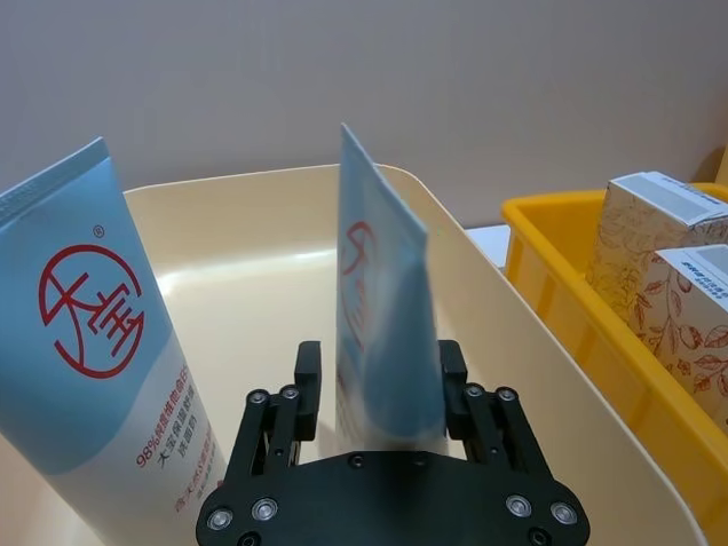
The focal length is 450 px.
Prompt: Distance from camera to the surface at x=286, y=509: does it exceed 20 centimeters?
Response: nope

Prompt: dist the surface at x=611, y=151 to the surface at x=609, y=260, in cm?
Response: 18.4 centimeters

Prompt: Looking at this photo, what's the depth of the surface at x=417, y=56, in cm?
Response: 34.1 centimeters

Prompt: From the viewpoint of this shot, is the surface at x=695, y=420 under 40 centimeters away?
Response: yep

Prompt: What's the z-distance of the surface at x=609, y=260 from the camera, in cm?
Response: 29.6 centimeters

